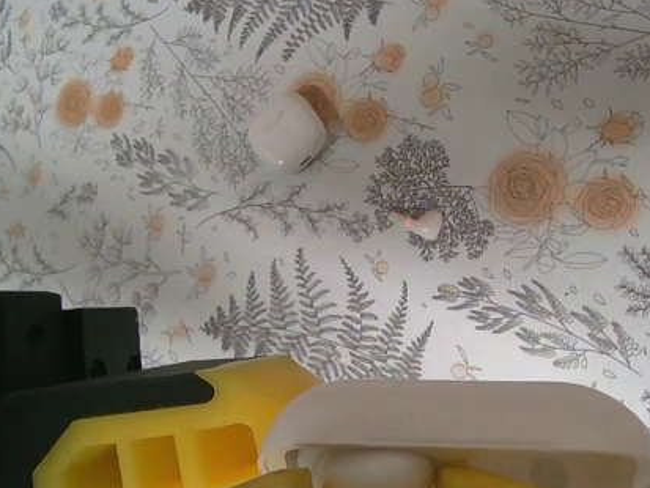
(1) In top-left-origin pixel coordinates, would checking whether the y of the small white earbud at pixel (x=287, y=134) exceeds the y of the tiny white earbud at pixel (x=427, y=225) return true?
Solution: no
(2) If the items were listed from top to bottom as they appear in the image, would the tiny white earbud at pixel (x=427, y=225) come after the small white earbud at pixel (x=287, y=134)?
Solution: yes
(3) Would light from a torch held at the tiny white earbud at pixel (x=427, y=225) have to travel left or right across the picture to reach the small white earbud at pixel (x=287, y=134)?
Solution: left
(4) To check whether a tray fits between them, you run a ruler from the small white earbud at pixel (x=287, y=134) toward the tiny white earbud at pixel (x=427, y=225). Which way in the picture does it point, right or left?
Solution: right
